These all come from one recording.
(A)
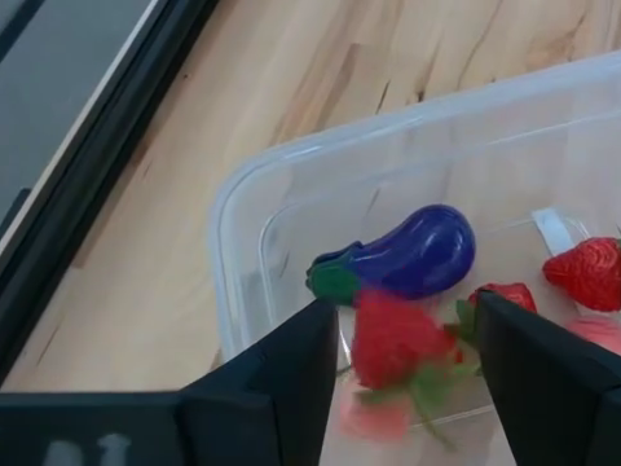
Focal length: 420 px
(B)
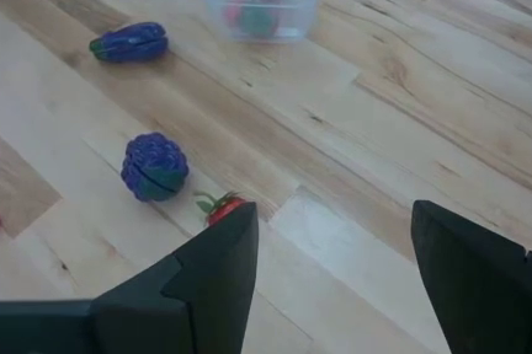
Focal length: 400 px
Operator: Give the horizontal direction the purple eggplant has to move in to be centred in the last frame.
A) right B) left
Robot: A
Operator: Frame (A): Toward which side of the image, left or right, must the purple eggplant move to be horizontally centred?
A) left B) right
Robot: A
